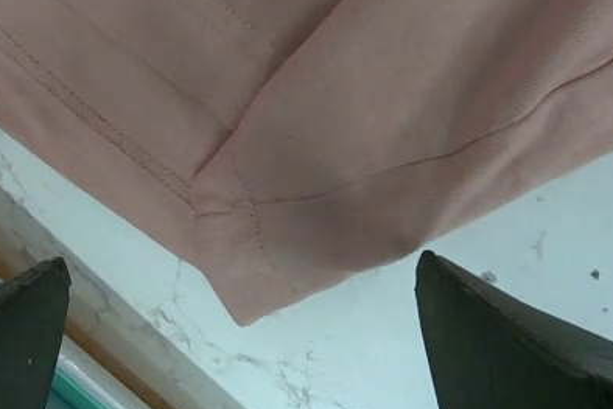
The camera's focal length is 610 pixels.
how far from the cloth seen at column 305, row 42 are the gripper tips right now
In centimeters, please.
5.7 cm
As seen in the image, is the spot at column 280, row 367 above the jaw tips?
no
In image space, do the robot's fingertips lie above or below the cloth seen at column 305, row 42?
below
